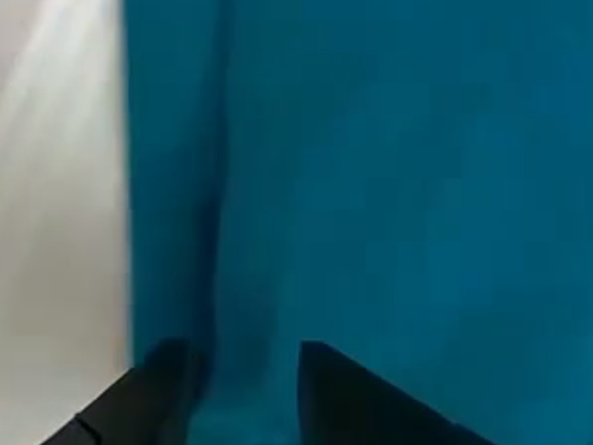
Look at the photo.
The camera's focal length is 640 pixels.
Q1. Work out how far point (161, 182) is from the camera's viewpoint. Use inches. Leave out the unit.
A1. 4

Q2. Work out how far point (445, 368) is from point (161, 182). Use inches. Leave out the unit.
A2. 3

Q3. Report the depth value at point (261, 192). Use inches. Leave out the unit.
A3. 5

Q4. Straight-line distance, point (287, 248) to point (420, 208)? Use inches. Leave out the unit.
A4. 1

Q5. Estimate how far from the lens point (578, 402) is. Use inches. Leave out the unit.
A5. 6

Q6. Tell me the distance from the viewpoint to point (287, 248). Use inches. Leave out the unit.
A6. 5

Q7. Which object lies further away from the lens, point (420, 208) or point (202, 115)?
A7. point (420, 208)

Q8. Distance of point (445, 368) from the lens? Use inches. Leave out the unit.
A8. 6

